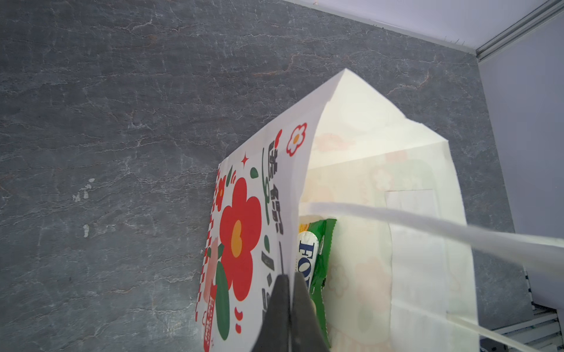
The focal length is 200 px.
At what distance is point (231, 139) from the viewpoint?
0.364m

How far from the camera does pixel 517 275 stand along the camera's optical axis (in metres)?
0.500

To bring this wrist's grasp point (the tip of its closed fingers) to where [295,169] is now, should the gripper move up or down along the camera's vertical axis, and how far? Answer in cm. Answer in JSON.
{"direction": "up", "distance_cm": 5.3}

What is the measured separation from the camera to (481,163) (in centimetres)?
54.1

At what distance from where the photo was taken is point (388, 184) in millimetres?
182

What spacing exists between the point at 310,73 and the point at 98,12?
39.5 cm

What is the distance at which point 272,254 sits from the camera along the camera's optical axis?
0.103m

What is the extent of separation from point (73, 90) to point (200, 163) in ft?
0.717

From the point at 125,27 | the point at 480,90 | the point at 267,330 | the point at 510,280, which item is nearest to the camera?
the point at 267,330

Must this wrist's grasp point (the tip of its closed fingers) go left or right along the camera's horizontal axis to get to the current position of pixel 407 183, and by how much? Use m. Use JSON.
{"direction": "right", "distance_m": 0.107}

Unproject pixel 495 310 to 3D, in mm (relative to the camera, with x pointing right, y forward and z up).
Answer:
(490, 461, -299)

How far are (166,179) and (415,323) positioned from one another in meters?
0.359

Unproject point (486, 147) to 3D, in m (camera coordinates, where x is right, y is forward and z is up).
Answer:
(0.569, 0.560, 0.067)

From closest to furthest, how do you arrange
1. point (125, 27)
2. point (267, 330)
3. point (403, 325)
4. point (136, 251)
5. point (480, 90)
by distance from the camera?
point (267, 330), point (403, 325), point (136, 251), point (125, 27), point (480, 90)

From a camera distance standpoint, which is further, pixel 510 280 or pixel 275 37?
pixel 510 280

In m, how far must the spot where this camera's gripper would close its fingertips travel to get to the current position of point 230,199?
0.120

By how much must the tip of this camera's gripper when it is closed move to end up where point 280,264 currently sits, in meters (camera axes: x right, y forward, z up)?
(-0.002, 0.001, 0.010)

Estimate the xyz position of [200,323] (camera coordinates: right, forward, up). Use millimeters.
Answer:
(-118, 275, -196)

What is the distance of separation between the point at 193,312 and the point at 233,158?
0.242 meters

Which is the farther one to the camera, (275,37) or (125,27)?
(275,37)

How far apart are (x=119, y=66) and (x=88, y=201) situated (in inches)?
8.41

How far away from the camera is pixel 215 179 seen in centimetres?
34.4

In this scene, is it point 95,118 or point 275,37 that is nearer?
point 95,118

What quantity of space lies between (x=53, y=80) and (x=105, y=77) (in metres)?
0.067

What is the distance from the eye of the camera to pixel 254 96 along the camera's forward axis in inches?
15.44

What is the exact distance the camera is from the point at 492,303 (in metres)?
0.462

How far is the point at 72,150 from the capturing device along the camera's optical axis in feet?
0.977
